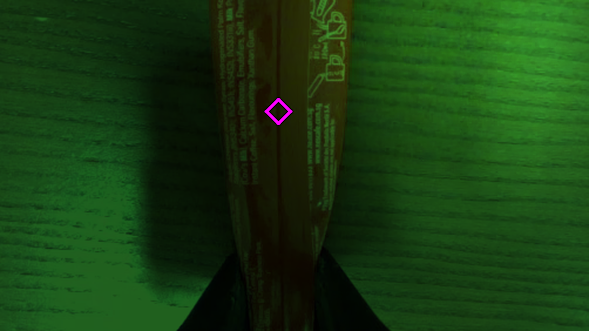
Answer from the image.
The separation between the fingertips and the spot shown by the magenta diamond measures five centimetres.
